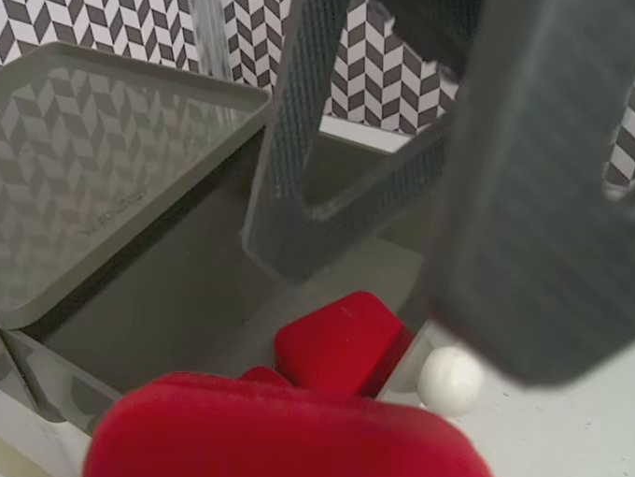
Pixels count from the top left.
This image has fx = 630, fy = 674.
[INFO] depth of the spot at 331,435: 78 mm.
[INFO] d(the spot at 331,435, the spot at 106,135): 311 mm.
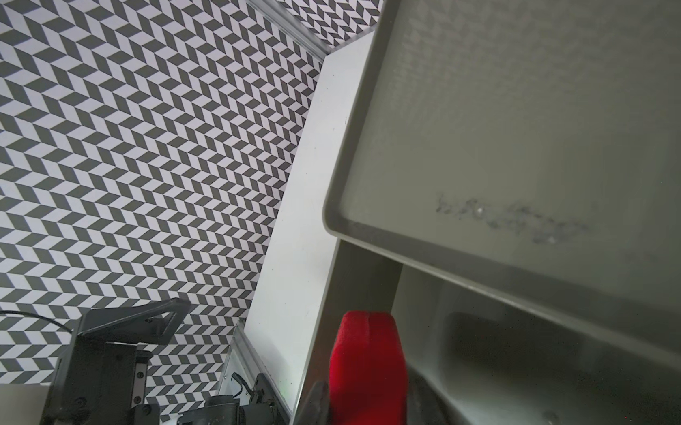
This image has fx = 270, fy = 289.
[INFO] depth of the spot at 494,376: 118 mm.
[INFO] d(the spot at 231,287, the spot at 65,33): 527 mm.
